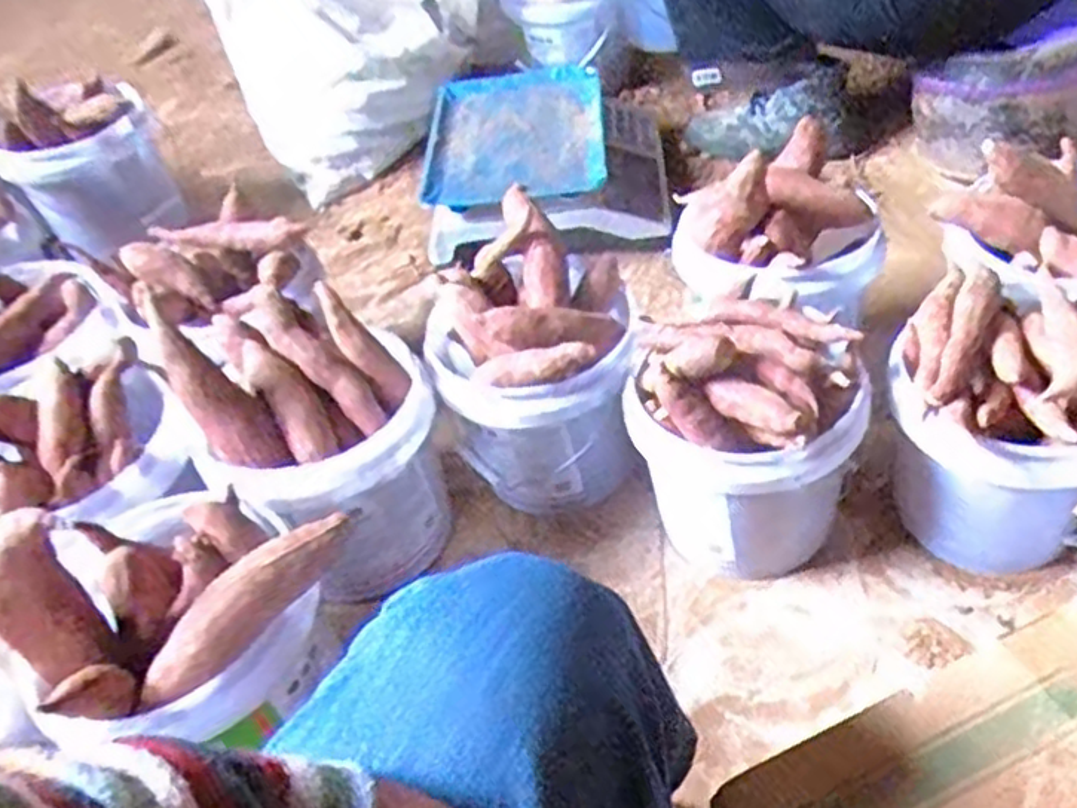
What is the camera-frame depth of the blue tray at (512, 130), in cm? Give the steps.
Opposite edges: (426, 143), (606, 143)
True span across the view ≈ 24.1 cm
Span in pixels = 606 − 426 = 180 px
Focal length ≈ 900 px
Distance from the camera = focal length × true span / span in pixels = 900 × 24.1 / 180 = 120.5 cm
